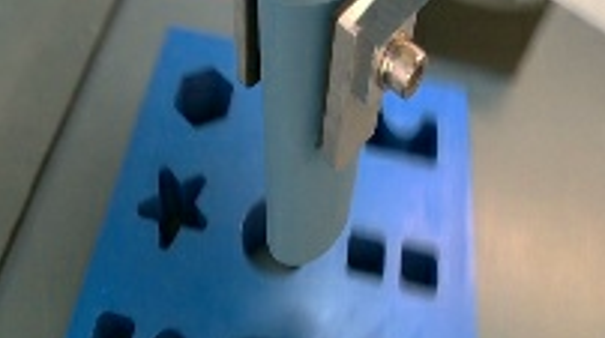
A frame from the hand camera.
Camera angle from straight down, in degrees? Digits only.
35
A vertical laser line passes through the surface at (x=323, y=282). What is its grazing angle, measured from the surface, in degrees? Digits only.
90
